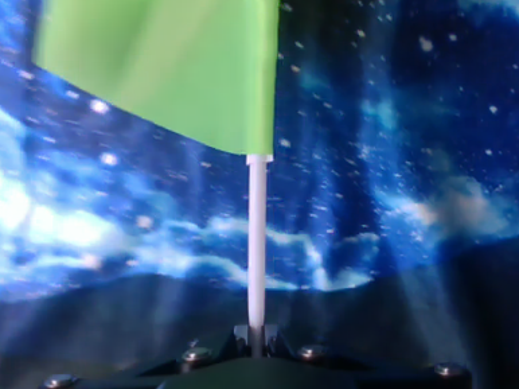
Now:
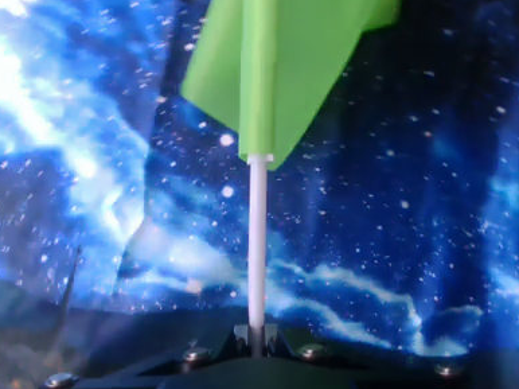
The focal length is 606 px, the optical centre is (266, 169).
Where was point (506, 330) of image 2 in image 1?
[403, 250]
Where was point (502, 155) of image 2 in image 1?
[368, 78]
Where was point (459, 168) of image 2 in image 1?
[331, 98]
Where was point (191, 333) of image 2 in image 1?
[96, 311]
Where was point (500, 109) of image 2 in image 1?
[360, 33]
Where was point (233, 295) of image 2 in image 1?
[131, 263]
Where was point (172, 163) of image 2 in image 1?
[49, 139]
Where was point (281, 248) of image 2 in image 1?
[171, 208]
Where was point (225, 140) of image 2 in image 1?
[97, 107]
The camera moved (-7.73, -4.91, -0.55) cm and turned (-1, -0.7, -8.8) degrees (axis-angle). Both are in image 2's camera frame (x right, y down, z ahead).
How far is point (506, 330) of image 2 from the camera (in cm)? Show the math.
Same point in image 1: (403, 250)
Lens distortion: small
Without the rotation = (403, 250) rotated by (1, 0.7, 8.8) degrees = (397, 260)
Shift in x = 397 - 506 = -109 px
Pixels from centre = 397 - 266 = 131 px
Depth = (focal length * move right - pixels from centre * move ahead) / shift = (606 * (-7.73) - 131 * (-0.55)) / (-109) = (-4684.38 - (-72.05)) / (-109) = -4612.33 / (-109) = 42.3 cm
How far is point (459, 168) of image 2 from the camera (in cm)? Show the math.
Same point in image 1: (331, 98)
Lens distortion: small
Without the rotation = (331, 98) rotated by (1, 0.7, 8.8) degrees = (350, 99)
Shift in x = 350 - 459 = -109 px
Pixels from centre = 350 - 266 = 84 px
Depth = (focal length * move right - pixels from centre * move ahead) / shift = (606 * (-7.73) - 84 * (-0.55)) / (-109) = (-4684.38 - (-46.2)) / (-109) = -4638.18 / (-109) = 42.6 cm
